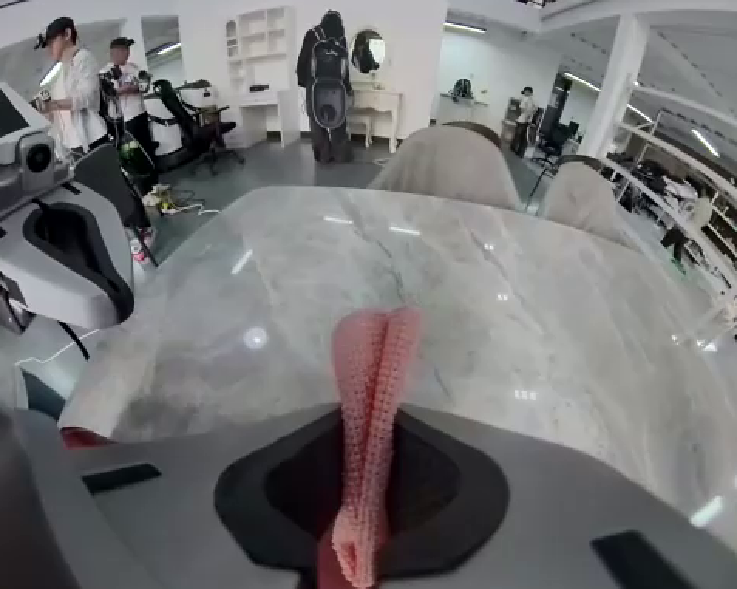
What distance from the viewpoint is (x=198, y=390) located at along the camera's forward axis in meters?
0.143

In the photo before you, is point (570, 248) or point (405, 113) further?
point (405, 113)

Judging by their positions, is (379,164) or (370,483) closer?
(370,483)

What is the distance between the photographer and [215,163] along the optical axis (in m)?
2.311

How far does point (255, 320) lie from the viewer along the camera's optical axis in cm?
18.5

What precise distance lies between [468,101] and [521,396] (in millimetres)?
5511

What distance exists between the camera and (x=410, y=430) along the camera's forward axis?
7.4 cm

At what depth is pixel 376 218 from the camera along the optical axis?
0.292 metres

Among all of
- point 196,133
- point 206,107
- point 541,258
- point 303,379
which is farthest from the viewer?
point 206,107

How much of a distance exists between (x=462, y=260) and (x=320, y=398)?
0.201 meters

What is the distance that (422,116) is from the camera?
2.593 m

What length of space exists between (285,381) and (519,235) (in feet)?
1.121

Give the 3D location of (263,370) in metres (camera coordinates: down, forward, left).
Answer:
(0.056, 0.159, 0.077)

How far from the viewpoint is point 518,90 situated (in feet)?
10.287

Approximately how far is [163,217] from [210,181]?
68.6 centimetres

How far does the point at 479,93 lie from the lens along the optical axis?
3.416 m

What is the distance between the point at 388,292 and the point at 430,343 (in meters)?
0.061

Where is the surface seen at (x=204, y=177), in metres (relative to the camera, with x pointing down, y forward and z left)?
(-1.302, 2.123, 1.841)

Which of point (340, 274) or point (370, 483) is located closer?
point (370, 483)

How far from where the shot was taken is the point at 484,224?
11.93 inches

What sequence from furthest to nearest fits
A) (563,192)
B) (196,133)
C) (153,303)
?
1. (196,133)
2. (563,192)
3. (153,303)

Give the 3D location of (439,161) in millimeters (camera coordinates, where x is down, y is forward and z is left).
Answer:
(-329, 514, -176)

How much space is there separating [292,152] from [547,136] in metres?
4.890
